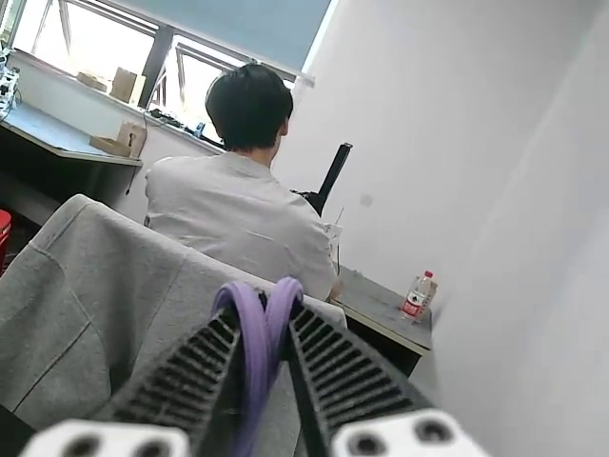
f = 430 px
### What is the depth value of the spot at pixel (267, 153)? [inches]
36.9

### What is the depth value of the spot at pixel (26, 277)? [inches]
24.0

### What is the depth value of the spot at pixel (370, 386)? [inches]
3.6

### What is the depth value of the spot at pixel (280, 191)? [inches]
34.2

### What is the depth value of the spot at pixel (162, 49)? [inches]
100.0

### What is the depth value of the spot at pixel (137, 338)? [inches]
25.1

